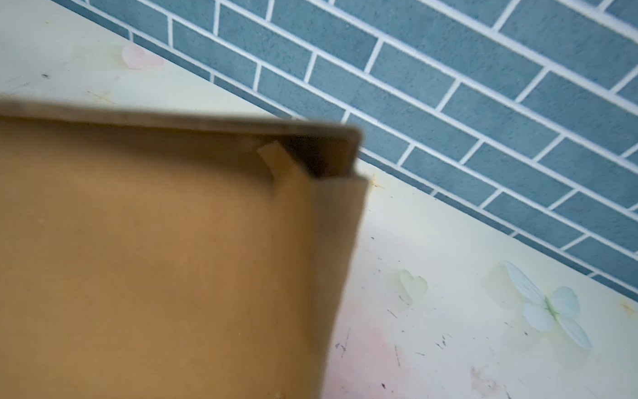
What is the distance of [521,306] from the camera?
372 millimetres

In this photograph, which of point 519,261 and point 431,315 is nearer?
point 431,315

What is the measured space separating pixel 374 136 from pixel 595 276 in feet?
1.20

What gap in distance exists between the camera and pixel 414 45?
0.35 m

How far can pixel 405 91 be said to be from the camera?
0.38m

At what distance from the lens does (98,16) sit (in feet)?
1.41

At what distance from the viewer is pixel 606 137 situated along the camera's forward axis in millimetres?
361

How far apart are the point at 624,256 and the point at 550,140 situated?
203 mm

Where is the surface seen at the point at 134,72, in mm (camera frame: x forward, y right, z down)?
(385, -233, -147)

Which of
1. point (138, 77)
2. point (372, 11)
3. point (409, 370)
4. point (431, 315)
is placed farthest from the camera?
point (138, 77)

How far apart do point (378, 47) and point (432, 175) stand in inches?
6.71

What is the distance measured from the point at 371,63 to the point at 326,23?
6.4 centimetres

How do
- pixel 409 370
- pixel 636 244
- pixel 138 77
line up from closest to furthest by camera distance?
pixel 409 370
pixel 138 77
pixel 636 244

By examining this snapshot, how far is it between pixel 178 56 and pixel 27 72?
0.17 meters

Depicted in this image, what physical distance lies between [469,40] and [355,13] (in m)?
0.12

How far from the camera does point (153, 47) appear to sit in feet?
1.43

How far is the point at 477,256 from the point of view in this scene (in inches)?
15.70

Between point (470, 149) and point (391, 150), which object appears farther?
point (391, 150)

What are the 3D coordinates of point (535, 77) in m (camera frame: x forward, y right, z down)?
(0.345, 0.211, -0.110)

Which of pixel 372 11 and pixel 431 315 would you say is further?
pixel 372 11

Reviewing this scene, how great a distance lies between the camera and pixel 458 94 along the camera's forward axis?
0.37 metres

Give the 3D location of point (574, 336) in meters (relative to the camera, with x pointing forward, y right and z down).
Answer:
(0.372, 0.294, 0.151)

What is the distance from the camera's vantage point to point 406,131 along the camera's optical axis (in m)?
0.41
